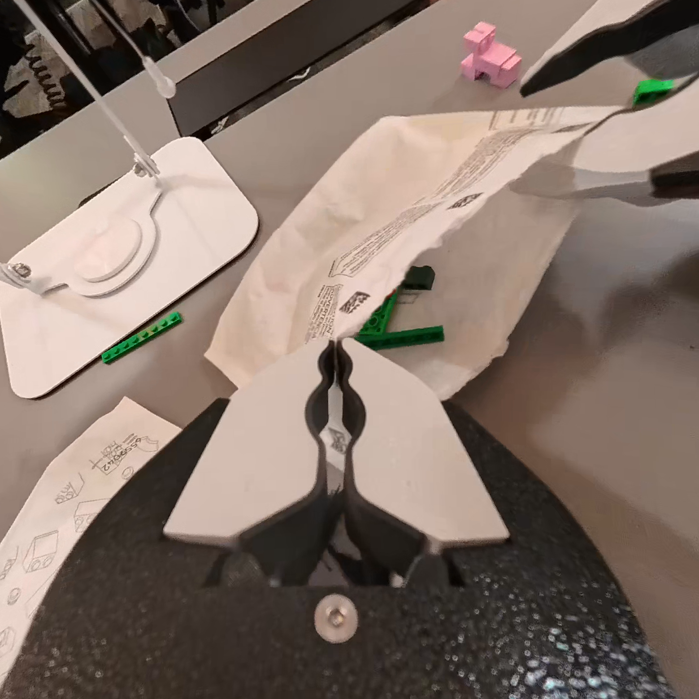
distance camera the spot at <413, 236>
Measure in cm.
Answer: The camera is 14.5 cm from the spot at <413, 236>.
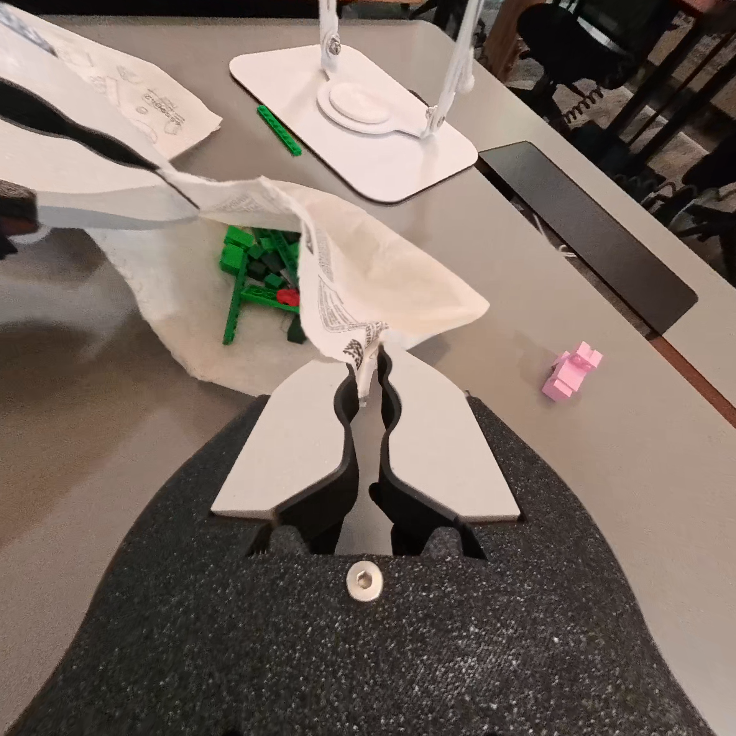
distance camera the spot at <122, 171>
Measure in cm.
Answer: The camera is 11.4 cm from the spot at <122, 171>.
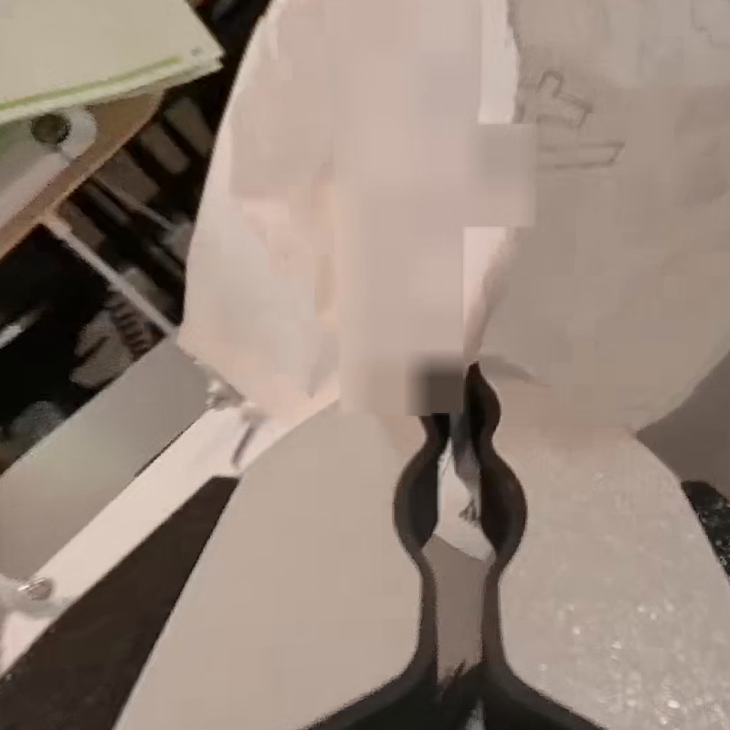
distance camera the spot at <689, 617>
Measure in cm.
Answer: The camera is 7.2 cm from the spot at <689, 617>.
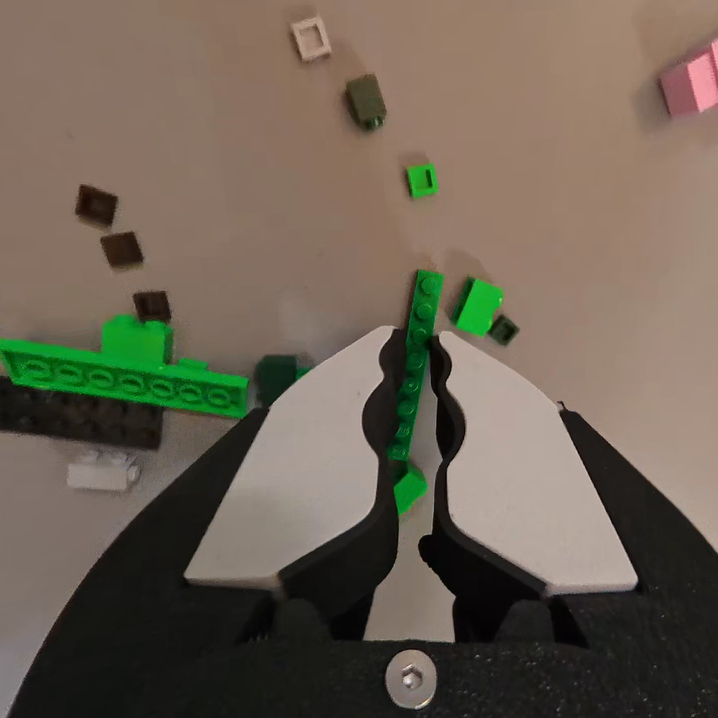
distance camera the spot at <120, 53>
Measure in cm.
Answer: The camera is 12.2 cm from the spot at <120, 53>.
